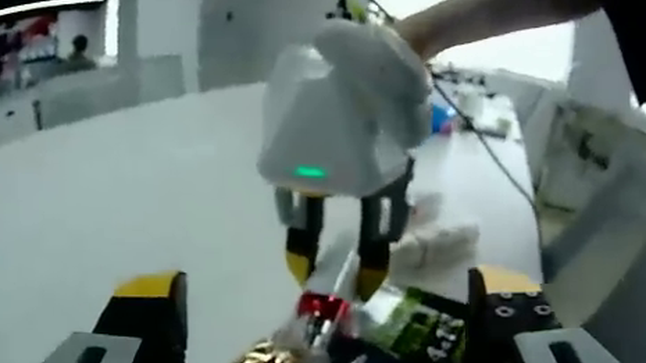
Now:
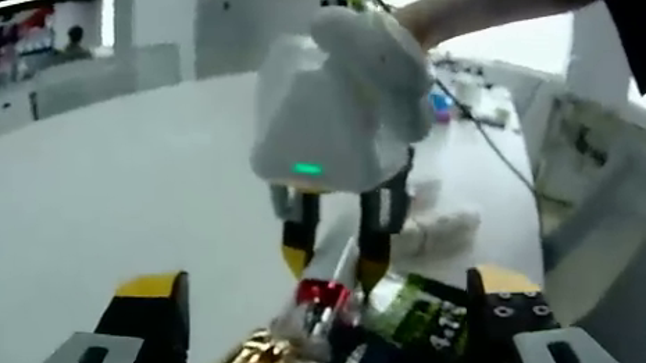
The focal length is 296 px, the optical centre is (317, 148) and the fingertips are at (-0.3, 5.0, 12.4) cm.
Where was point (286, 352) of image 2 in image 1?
out of view
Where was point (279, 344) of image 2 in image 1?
[281, 354]
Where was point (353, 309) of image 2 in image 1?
[352, 321]
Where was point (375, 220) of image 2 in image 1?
[375, 228]
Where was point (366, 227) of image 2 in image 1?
[366, 234]
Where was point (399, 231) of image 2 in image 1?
[398, 240]
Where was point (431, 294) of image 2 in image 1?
[429, 306]
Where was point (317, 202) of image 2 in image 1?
[321, 207]
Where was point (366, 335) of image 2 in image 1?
[365, 347]
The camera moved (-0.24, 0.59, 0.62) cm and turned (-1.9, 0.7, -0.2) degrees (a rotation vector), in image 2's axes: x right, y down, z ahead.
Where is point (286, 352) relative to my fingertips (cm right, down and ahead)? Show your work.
Same point in image 1: out of view, so can't triangulate
Estimated depth ≈ 16.1 cm
Right of the camera ≈ -2.1 cm
Down from the camera ≈ 13.5 cm
Offset = (right, down, depth) − fingertips = (-2.1, 13.5, 16.1) − (-0.3, 5.0, 12.4) = (-1.8, 8.5, 3.7) cm
If I closed now, would that point be between the fingertips? no
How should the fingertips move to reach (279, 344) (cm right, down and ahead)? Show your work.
Same point in image 1: (281, 354)
Lens distortion: too large to triangulate
Estimated depth ≈ 16.7 cm
Right of the camera ≈ -2.6 cm
Down from the camera ≈ 13.2 cm
Offset = (right, down, depth) − fingertips = (-2.6, 13.2, 16.7) − (-0.3, 5.0, 12.4) = (-2.3, 8.2, 4.3) cm
If I closed now, would that point be between the fingertips? no
